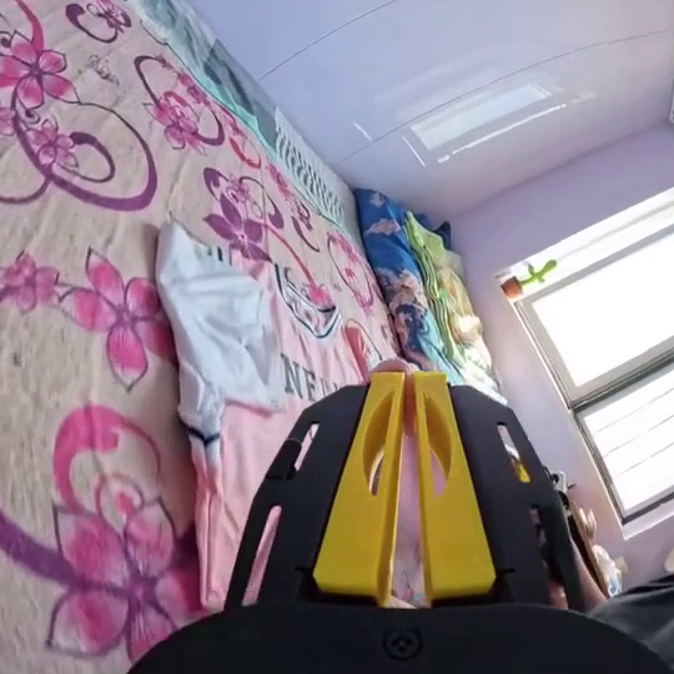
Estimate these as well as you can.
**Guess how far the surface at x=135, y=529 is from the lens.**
Roughly 7.9 in

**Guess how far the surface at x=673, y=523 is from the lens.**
Roughly 33.5 in

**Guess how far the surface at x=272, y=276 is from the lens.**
Roughly 23.3 in

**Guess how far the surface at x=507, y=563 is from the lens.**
Roughly 2.1 in

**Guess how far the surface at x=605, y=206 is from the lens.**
Roughly 58.4 in

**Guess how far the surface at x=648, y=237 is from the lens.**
Roughly 52.8 in

